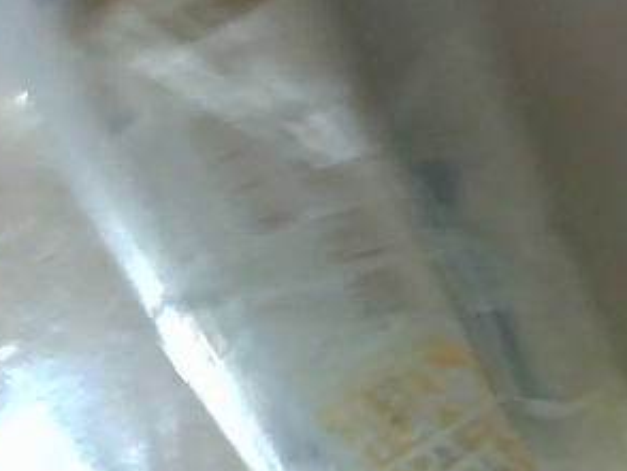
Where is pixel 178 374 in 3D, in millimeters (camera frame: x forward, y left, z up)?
(125, 20, -20)

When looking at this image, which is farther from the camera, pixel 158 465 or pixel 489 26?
pixel 158 465

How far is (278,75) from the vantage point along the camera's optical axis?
0.08 metres

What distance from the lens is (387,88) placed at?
0.08 m

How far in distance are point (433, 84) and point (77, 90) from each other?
0.04 meters

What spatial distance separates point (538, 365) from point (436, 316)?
0.01 metres

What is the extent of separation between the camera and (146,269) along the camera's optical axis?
0.372 feet

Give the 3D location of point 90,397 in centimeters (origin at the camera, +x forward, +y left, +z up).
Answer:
(13.6, 3.6, -2.6)

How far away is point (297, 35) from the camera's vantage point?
3.00 inches

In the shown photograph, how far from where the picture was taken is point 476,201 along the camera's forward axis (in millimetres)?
86

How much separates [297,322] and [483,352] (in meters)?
0.02

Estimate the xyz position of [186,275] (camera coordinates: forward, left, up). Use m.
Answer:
(0.096, 0.015, -0.004)

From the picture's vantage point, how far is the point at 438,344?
0.302ft

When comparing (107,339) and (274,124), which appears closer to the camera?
(274,124)

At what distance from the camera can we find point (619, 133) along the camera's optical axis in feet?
0.27

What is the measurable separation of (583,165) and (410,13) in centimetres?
2.3

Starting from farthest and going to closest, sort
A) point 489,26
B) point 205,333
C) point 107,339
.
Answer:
point 107,339
point 205,333
point 489,26

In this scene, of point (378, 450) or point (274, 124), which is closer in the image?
point (274, 124)

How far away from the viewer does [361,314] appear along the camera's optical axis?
91 mm

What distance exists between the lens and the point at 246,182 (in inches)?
3.36

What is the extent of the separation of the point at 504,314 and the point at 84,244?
57mm

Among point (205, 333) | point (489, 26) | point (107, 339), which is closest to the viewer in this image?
point (489, 26)
